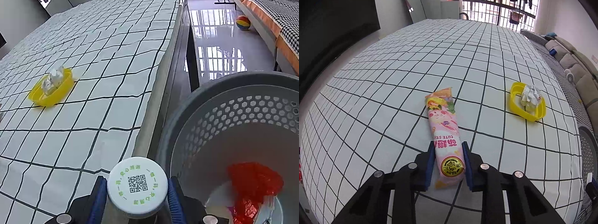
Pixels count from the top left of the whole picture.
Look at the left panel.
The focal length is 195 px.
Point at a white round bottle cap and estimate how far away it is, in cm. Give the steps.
Location: (137, 192)
Edge pixels: (115, 207), (160, 167)
Span in the image = √((160 − 115)² + (207 − 167)²) = 60 px
Physical span ≈ 3.6 cm
Distance = focal length × physical span / span in the image = 195 × 3.6 / 60 = 11.7 cm
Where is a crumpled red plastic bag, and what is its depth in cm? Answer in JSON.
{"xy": [252, 188], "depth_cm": 28.5}
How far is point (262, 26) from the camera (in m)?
1.096
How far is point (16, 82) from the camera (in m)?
0.380
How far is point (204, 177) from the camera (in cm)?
30.7
